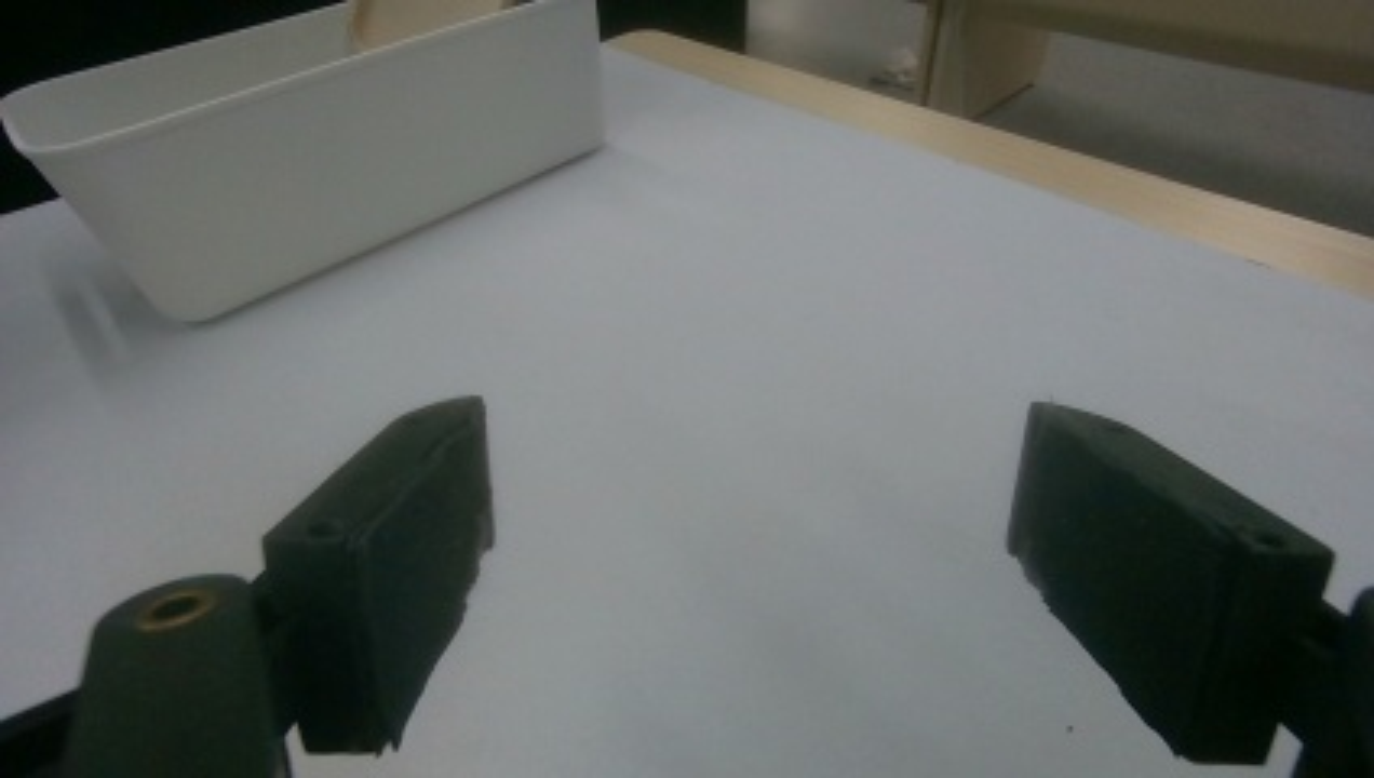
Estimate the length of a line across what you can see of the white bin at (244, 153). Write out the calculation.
Actual span ≈ 25.7 cm
Edges: (78, 212), (598, 76)
Span in the image = √((598 - 78)² + (212 - 76)²) = 537 px
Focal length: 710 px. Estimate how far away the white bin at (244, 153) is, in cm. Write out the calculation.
Distance from the camera = focal length · actual span / span in the image = 710 · 25.7 / 537 = 34.0 cm
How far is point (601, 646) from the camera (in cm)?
21.0
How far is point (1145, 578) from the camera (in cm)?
7.3
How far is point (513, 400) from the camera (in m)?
0.29
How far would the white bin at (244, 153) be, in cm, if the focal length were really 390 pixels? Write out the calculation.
Distance from the camera = focal length · actual span / span in the image = 390 · 25.7 / 537 = 18.7 cm
